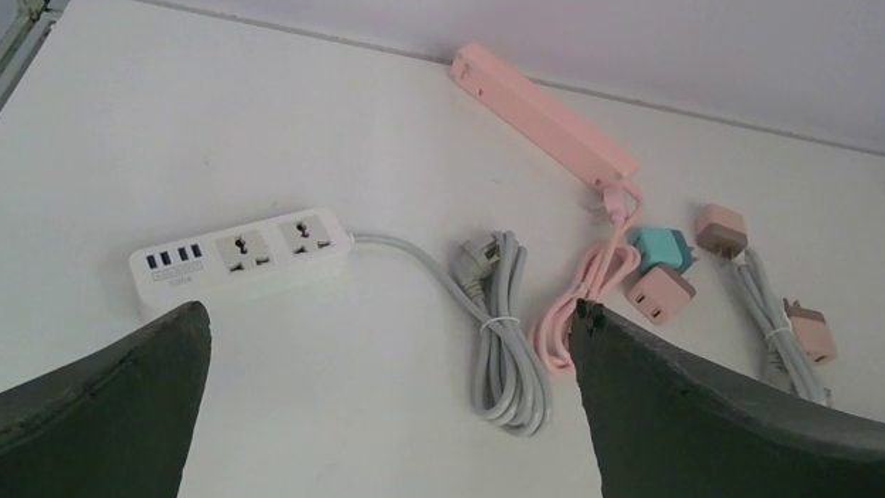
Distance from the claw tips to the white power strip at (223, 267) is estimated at 312 millimeters.
